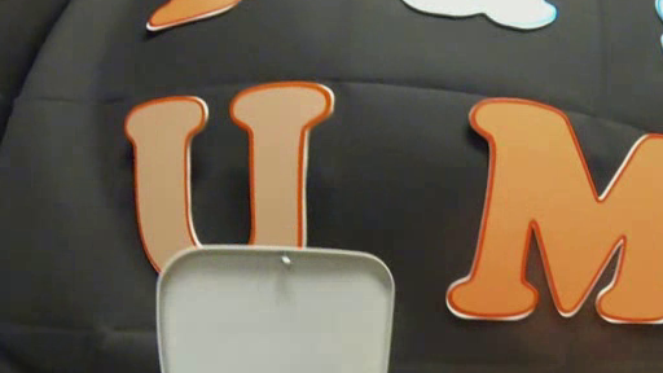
[request] Please tell me the depth of the surface at x=617, y=29 as seen from the camera. (Unit: m) Tell me briefly.
[reply] Roughly 0.528 meters.
[request] What's the camera depth reading for the surface at x=214, y=100, in m? Tell me briefly.
[reply] 0.585 meters from the camera.
[request] What depth does the camera see the surface at x=143, y=114 at, in m? Tell me briefly.
[reply] 0.602 meters from the camera.
